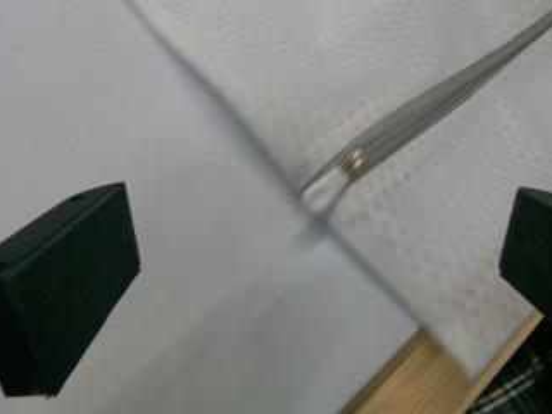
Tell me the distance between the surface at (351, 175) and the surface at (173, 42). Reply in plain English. The vector from the surface at (351, 175) to the surface at (173, 42) has a length of 125 millimetres.
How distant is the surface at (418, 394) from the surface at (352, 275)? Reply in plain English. A straight line from the surface at (352, 275) to the surface at (418, 394) would be 48 millimetres long.
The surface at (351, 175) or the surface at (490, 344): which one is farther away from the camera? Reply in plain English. Comparing the surface at (490, 344) and the surface at (351, 175), the more distant object is the surface at (351, 175).
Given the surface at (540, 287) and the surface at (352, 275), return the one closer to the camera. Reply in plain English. Comparing how far the surface at (540, 287) and the surface at (352, 275) are from the camera, the nearer is the surface at (540, 287).
